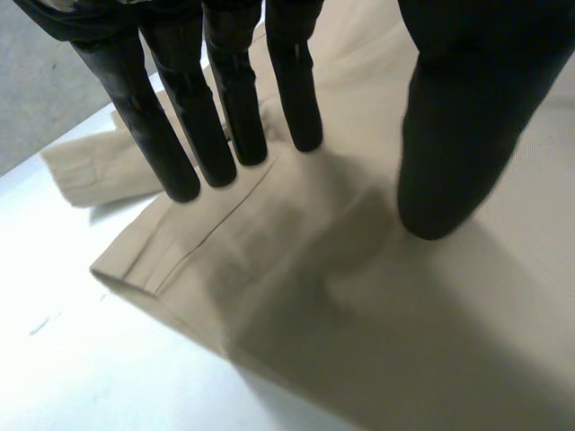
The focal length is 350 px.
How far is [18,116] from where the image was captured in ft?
2.093

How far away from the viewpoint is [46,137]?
0.671 metres

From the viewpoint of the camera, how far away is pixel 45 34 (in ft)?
2.006

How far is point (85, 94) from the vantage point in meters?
0.676

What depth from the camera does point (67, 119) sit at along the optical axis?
677mm

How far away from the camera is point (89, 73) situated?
0.664 metres

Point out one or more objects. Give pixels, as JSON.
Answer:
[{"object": "shorts", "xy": [359, 304]}, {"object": "stitched leg hem", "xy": [144, 268]}]

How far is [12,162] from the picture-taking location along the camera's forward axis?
661 millimetres

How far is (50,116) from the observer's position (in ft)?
2.170
